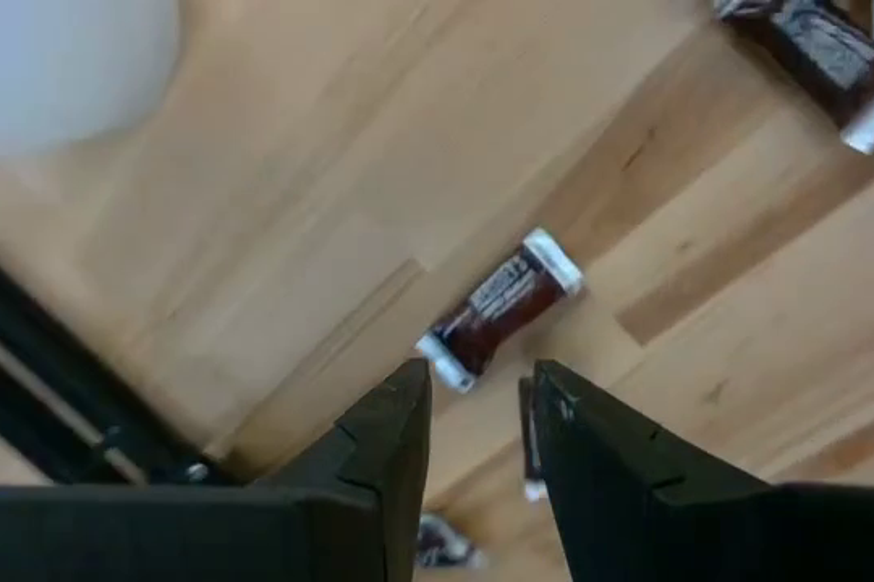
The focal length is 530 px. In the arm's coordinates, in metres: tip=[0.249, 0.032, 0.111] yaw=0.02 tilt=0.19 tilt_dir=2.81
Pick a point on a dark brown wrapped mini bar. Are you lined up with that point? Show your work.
Dark brown wrapped mini bar: at (499, 312)
Spot straight below the gripper: (516, 260)
Error right in the image ≈ -0.006 m
Error up in the image ≈ -0.024 m
Image right, in the arm's axes = (cos(yaw), sin(yaw)) = (cos(0.02), sin(0.02)) = (1.000, 0.020)
Image up, in the arm's axes = (-sin(yaw), cos(yaw)) = (-0.020, 1.000)
Move = error right × image right + error up × image up = -0.006 × (1.000, 0.020) + (-0.024) × (-0.020, 1.000) = (-0.006, -0.024) m
Goal = tip + move = (0.249, 0.032) + (-0.006, -0.024) = (0.243, 0.008) m
Length of the move = √((-0.006)² + (-0.024)²) = 0.025 m
Lined up (within 0.02 m)? 0.025 ≥ 0.02, so no
